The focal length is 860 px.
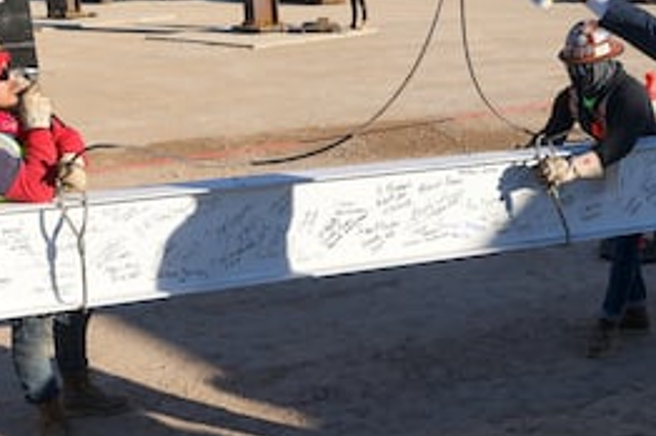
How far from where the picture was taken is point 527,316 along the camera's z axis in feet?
16.0

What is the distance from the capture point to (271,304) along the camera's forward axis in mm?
5182

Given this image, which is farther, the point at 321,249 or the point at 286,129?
the point at 286,129

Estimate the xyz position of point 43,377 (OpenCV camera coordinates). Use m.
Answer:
(-1.18, 0.66, 3.67)

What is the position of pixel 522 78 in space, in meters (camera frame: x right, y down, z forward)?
(2.71, -1.94, 11.69)

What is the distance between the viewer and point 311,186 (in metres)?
3.71

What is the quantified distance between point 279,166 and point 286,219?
4192 millimetres

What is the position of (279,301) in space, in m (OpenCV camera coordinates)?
(-0.29, 0.50, 5.21)

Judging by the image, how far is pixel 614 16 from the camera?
3.03 m

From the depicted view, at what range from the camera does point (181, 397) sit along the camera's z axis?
13.8 feet

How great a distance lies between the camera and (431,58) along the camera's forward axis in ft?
44.6

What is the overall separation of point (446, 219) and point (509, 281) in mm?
1591

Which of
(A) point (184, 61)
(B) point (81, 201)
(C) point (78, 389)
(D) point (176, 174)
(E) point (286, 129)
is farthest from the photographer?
(A) point (184, 61)

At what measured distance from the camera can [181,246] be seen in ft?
12.0

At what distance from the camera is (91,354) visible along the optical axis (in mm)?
4693

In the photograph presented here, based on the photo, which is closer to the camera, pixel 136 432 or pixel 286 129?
pixel 136 432

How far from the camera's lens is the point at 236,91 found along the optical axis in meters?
11.6

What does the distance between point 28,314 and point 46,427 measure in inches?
21.9

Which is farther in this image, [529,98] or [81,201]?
[529,98]

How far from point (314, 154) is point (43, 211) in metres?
4.32

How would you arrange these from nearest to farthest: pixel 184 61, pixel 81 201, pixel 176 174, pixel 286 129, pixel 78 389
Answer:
pixel 81 201 → pixel 78 389 → pixel 176 174 → pixel 286 129 → pixel 184 61

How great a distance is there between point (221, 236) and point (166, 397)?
3.27 feet

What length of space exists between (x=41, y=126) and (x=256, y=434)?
161cm
